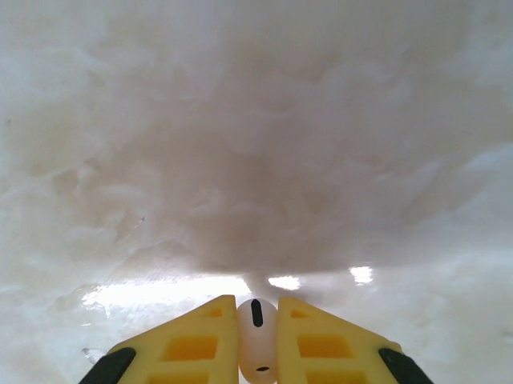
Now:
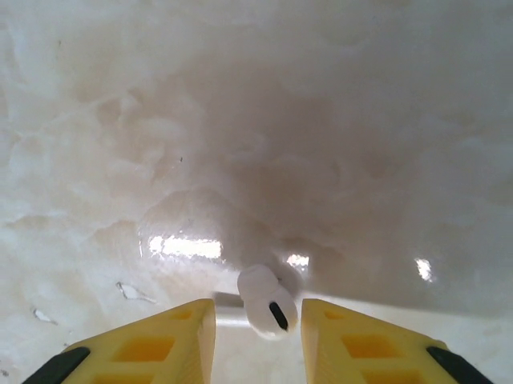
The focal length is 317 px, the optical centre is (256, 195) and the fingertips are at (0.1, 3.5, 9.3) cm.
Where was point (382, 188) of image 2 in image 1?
[322, 220]
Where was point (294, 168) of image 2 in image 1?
[248, 213]
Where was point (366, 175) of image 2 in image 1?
[308, 212]
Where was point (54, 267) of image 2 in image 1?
[4, 348]
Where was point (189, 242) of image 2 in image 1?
[157, 294]
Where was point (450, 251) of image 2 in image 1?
[379, 264]
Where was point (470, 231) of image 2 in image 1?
[392, 246]
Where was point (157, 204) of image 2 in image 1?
[122, 263]
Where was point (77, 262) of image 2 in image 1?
[34, 335]
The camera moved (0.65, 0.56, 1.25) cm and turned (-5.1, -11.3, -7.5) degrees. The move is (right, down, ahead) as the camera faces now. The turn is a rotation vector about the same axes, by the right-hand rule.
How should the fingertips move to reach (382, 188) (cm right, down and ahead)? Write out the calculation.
Match in image 1: (322, 220)
Lens distortion: small
Corrected for the turn = (322, 220) rotated by (5.1, 11.3, 7.5) degrees = (388, 206)
Shift in y = 206 - 188 = 18 px
Pixels from centre = 206 - 195 = 11 px
Depth = (focal length · move down - pixels from centre · move ahead) / shift = (317 · 0.56 - 11 · 1.25) / 18 = (177.52 - 13.75) / 18 = 163.77 / 18 = 9.1 cm
Right of the camera = (x - centre x) · depth / focal length = (382 - 256) · 9.1 / 317 = 3.6 cm
Down from the camera = (y - centre y) · depth / focal length = (188 - 195) · 9.1 / 317 = -0.2 cm
Offset = (right, down, depth) - fingertips = (3.6, -0.2, 9.1) - (0.1, 3.5, 9.3) = (3.5, -3.7, -0.2) cm
Would closing now pinch that exact spot? no
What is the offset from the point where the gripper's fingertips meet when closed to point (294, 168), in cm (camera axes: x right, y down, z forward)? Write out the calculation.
Match in image 1: (248, 213)
Lens distortion: small
Corrected for the turn = (248, 213) rotated by (5.1, 11.3, 7.5) degrees = (310, 188)
Shift in y = 188 - 168 = 20 px
Pixels from centre = 188 - 195 = -7 px
Depth = (focal length · move down - pixels from centre · move ahead) / shift = (317 · 0.56 - (-7) · 1.25) / 20 = (177.52 - (-8.75)) / 20 = 186.27 / 20 = 9.3 cm
Right of the camera = (x - centre x) · depth / focal length = (294 - 256) · 9.3 / 317 = 1.1 cm
Down from the camera = (y - centre y) · depth / focal length = (168 - 195) · 9.3 / 317 = -0.8 cm
Offset = (right, down, depth) - fingertips = (1.1, -0.8, 9.3) - (0.1, 3.5, 9.3) = (1.0, -4.3, 0.0) cm
Would closing now pinch that exact spot? no
